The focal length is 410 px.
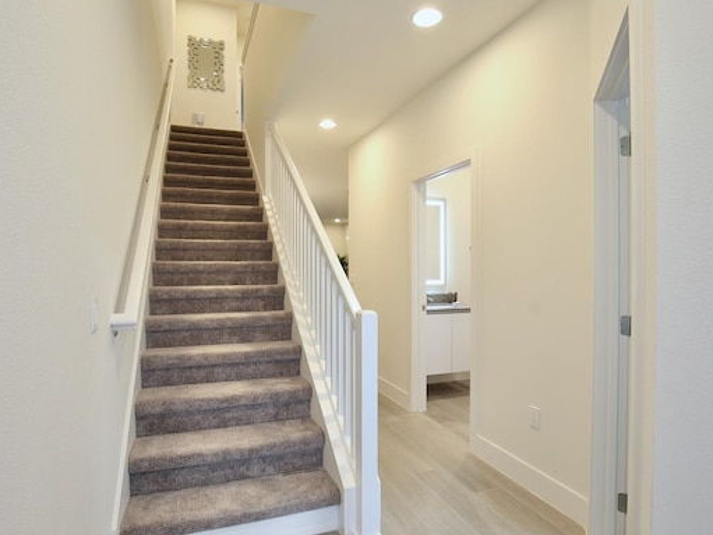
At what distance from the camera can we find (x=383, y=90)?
340 centimetres

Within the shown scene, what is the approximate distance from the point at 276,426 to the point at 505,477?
1.41m

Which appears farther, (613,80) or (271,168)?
(271,168)

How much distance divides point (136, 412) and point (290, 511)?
0.93 metres

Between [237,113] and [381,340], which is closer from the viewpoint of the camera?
[381,340]

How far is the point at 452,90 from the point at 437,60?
24cm

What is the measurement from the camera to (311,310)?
260cm

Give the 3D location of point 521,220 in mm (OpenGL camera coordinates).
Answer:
(954, 277, -2438)

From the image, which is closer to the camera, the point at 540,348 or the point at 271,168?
the point at 540,348

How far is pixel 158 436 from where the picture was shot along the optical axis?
2104 millimetres

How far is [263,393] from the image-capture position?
2290mm

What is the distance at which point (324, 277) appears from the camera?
2321 mm

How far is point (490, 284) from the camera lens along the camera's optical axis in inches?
106

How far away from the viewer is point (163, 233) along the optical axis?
3.42 m

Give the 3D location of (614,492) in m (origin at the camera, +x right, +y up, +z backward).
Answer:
(1.13, -0.99, -1.87)

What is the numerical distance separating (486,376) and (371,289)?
1.88 metres

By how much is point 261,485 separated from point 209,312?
1.31 metres

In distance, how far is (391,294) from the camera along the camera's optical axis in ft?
13.1

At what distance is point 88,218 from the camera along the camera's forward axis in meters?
1.36

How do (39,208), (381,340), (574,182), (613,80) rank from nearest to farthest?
(39,208)
(613,80)
(574,182)
(381,340)

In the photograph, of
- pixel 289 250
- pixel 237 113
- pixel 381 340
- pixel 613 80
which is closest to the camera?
pixel 613 80

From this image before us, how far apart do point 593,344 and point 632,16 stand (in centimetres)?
137

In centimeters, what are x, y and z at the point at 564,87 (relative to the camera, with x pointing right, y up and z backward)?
(105, 91, -212)
